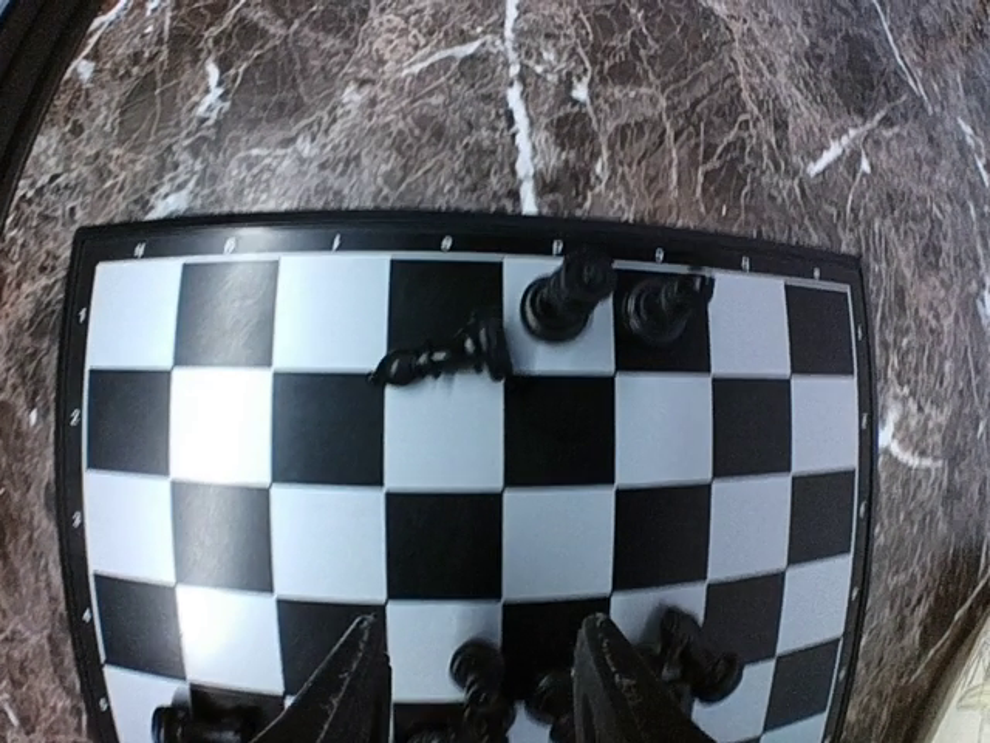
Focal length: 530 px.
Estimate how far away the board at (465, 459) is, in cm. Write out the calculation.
True size ≈ 11.9 cm
Endpoints: (465, 215), (465, 640)
Size in pixels = 640 − 215 = 425 px
Depth = focal length × true size ÷ size in pixels = 530 × 11.9 ÷ 425 = 14.8 cm
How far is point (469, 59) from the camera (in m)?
0.170
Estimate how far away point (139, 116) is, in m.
0.157
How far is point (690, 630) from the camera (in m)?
0.135
